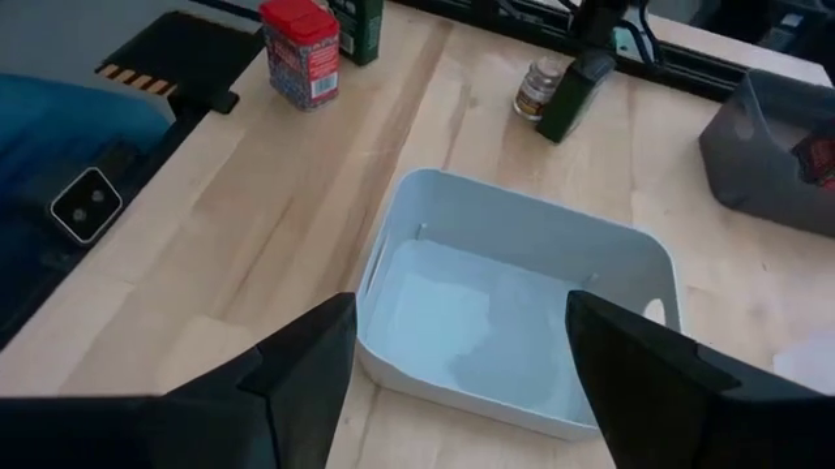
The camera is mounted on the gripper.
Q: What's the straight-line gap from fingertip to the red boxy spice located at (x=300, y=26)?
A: roughly 33.4 cm
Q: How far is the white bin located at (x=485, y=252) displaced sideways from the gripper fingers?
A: 4.2 cm right
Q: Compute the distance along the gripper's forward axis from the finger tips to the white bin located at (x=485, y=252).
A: roughly 22.6 cm
